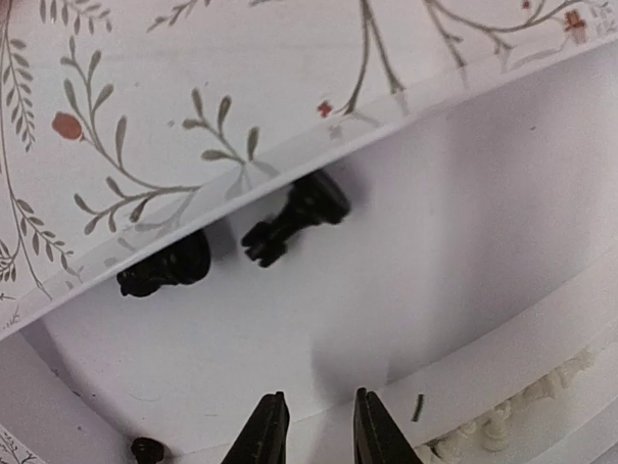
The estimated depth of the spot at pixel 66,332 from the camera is 4 inches.
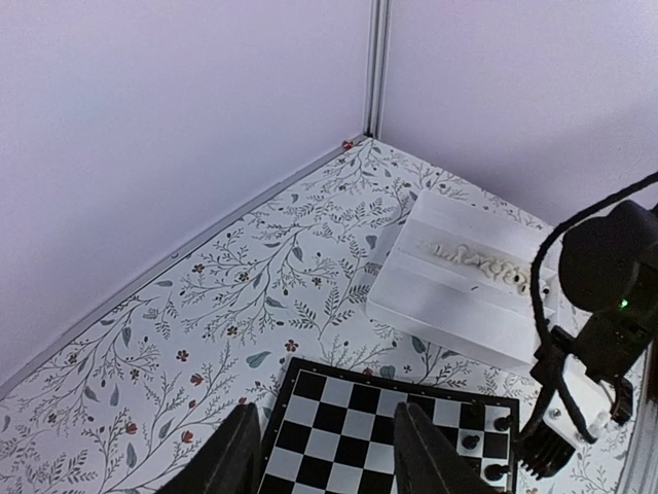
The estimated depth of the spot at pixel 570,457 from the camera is 6 inches.
